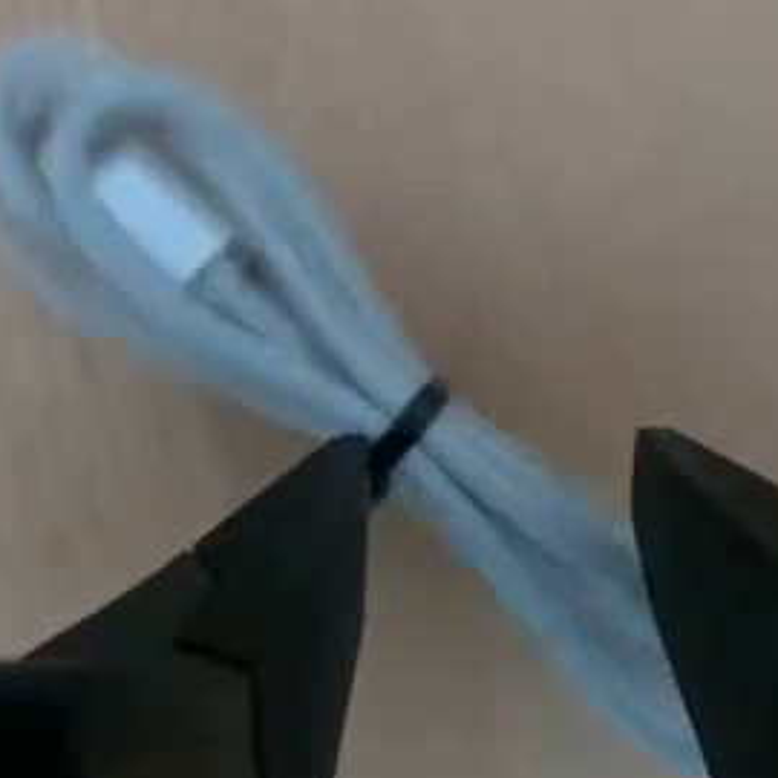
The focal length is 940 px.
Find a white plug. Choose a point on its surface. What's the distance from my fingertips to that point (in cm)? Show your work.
Where the fingertips would meet: at (501, 470), depth ≈ 10.9 cm
White plug: at (145, 191), depth ≈ 12.2 cm
Ahead = object depth - fingertip depth = 12.2 - 10.9 = 1.3 cm
Right of the fingertips ≈ -4.5 cm
Down from the fingertips ≈ -3.4 cm
Total distance = sqrt(ahead^2 + right^2 + down^2) = sqrt(1.3^2 + (-4.5)^2 + (-3.4)^2) = 5.8 cm
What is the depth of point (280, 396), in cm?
12.3
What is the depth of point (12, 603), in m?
0.13
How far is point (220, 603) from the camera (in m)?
0.07
